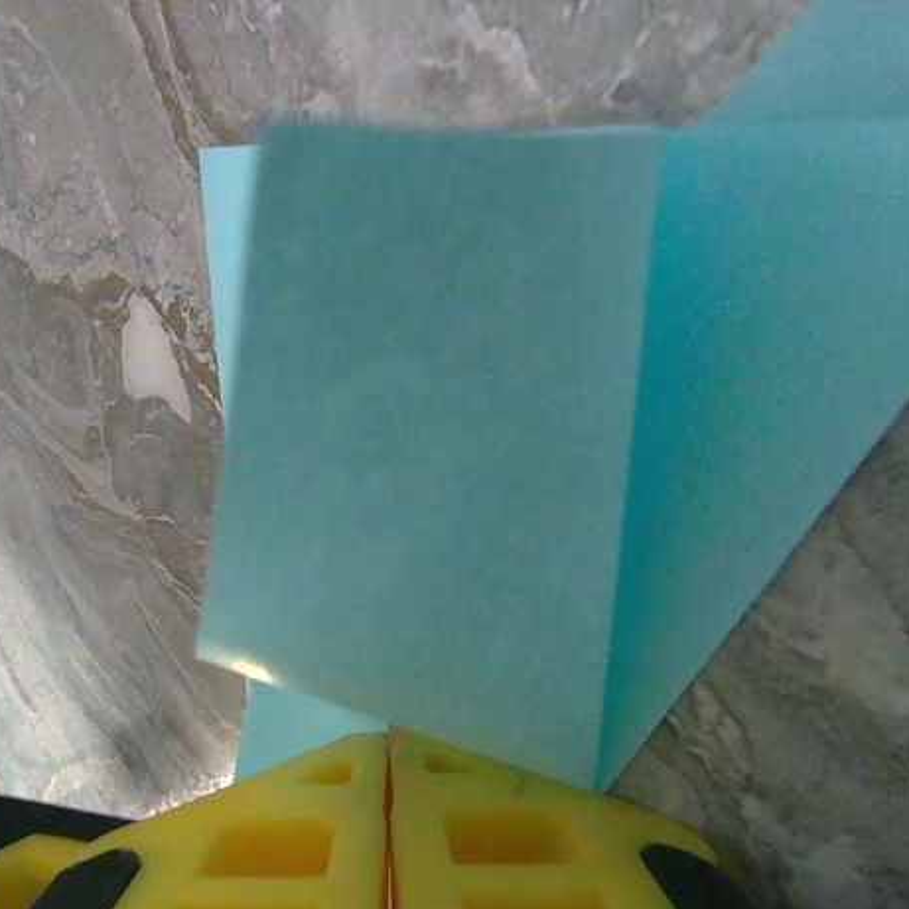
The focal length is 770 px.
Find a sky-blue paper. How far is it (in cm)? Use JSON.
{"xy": [503, 570], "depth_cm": 7.1}
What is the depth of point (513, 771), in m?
0.078
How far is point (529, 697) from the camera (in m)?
0.073
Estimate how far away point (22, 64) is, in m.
0.126
